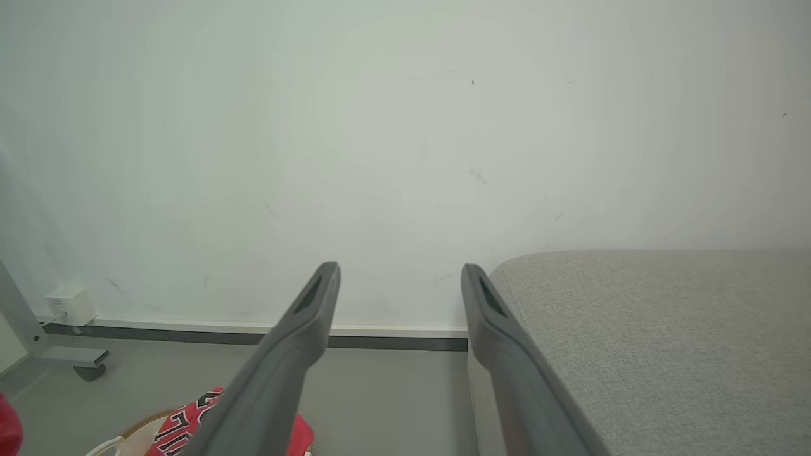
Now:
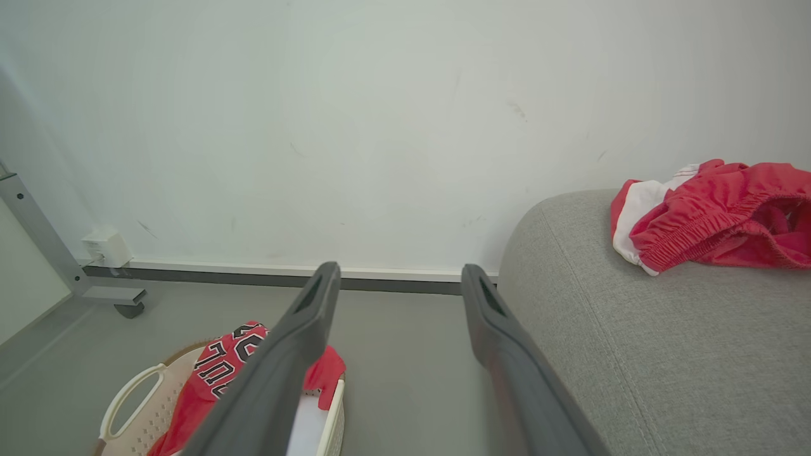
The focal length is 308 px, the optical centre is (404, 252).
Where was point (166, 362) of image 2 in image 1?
[124, 434]
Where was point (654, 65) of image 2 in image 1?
[596, 141]
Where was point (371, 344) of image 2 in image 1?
[344, 406]
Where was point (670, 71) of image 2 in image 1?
[611, 145]
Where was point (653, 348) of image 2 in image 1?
[600, 417]
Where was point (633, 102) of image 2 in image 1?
[581, 172]
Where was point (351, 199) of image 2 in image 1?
[325, 258]
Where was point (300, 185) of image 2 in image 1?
[274, 245]
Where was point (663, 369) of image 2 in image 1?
[609, 439]
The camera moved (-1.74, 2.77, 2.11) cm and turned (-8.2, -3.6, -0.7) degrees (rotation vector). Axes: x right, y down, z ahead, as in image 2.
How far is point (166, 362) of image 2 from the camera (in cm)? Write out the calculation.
Match in image 1: (124, 434)
Lens distortion: too large to triangulate
Depth by eye ≈ 46.4 cm
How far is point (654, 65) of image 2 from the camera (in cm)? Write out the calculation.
Match in image 1: (596, 141)
Lens distortion: too large to triangulate
Depth by eye ≈ 45.7 cm
